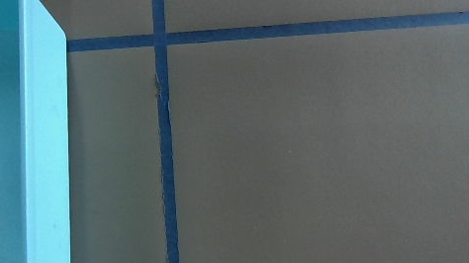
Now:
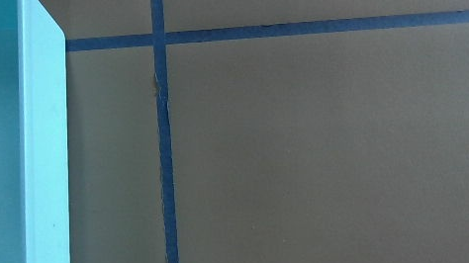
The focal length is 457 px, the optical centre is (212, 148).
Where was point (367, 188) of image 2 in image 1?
[368, 189]
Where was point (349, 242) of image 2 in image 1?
[350, 243]
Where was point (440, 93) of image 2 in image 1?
[441, 94]
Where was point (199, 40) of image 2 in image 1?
[200, 40]
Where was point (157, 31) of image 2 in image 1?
[158, 31]
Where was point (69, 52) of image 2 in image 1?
[70, 53]
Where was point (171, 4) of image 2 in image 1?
[172, 4]
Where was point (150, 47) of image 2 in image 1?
[151, 48]
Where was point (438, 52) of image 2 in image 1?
[440, 53]
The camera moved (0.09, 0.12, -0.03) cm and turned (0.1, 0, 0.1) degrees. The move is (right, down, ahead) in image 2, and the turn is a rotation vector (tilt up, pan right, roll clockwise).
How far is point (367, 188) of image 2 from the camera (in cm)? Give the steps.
Match in image 1: (368, 189)
Lens distortion: small
Corrected for the turn = (368, 189) rotated by (-0.1, 0, -0.1) degrees = (368, 190)
Shift in y = 190 - 188 = 2 px, too small to triangulate
Depth by eye ≈ 37.5 cm
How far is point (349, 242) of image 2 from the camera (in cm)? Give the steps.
Match in image 1: (350, 243)
Lens distortion: small
Corrected for the turn = (350, 243) rotated by (-0.1, 0, -0.1) degrees = (350, 244)
Shift in y = 244 - 242 = 2 px, too small to triangulate
Depth by eye ≈ 37.4 cm
